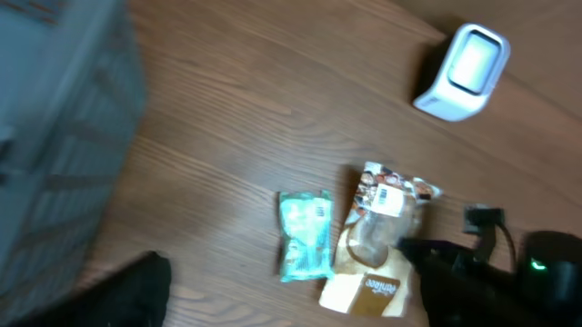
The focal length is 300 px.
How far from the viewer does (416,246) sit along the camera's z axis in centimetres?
43.0

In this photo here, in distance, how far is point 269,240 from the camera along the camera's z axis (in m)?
0.42

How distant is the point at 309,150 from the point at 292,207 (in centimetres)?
9.3

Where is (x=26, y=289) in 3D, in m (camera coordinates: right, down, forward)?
(-0.174, 0.082, 0.192)

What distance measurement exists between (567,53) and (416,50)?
0.743ft

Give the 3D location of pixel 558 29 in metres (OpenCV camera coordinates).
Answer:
(0.395, -0.200, 0.434)

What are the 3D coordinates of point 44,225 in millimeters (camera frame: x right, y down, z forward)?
(-154, 38, 181)

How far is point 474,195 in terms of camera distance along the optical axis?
1.703ft

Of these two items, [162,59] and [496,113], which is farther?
[496,113]

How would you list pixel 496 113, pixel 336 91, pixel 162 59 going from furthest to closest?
pixel 496 113 → pixel 336 91 → pixel 162 59

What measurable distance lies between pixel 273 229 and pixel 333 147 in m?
0.15

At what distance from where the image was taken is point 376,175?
1.449 feet

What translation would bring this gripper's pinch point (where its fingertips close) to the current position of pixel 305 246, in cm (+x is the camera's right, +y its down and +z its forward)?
(1.9, 8.0, 31.1)

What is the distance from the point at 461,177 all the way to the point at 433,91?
173 mm

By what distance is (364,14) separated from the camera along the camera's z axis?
485 mm

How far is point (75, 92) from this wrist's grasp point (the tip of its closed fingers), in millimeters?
127

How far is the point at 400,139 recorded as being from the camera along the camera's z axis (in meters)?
0.49

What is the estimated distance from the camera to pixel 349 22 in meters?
0.48

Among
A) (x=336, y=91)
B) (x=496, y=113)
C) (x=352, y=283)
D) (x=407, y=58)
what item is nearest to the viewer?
(x=352, y=283)

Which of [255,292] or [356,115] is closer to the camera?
[255,292]

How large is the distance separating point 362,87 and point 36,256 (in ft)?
1.44

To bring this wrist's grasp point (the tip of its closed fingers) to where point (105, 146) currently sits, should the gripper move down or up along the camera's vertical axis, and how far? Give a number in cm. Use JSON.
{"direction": "up", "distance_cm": 4.9}

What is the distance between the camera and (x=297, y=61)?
1.475 feet

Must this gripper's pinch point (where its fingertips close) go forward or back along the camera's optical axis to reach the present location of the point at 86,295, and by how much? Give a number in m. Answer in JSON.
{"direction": "back", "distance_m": 0.032}

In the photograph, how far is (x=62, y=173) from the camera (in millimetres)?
180

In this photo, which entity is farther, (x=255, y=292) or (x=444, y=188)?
(x=444, y=188)

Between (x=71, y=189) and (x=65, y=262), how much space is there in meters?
0.09
